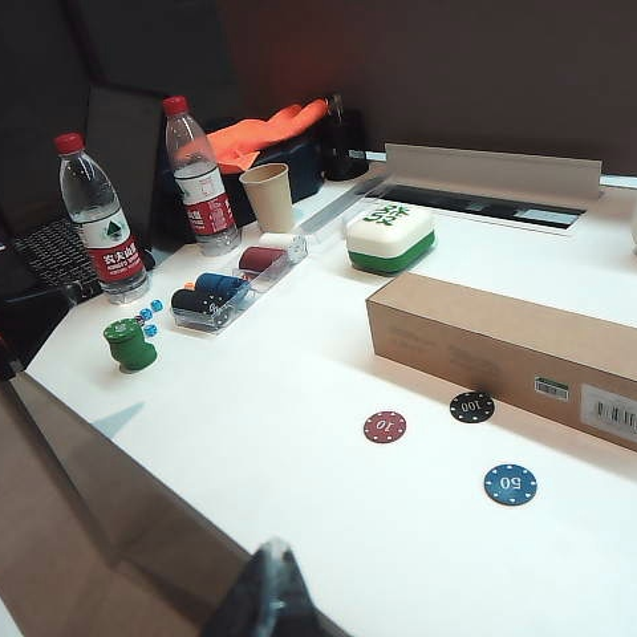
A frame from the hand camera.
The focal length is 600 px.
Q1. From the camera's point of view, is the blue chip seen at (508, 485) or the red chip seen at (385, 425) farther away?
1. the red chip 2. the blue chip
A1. 1.

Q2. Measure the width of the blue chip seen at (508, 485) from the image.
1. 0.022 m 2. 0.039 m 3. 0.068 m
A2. 2.

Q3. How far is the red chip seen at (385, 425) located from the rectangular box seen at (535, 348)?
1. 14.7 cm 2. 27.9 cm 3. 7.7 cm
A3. 1.

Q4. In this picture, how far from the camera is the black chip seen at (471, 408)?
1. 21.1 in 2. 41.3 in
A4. 1.

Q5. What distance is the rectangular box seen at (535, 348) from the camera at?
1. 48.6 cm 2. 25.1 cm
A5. 1.

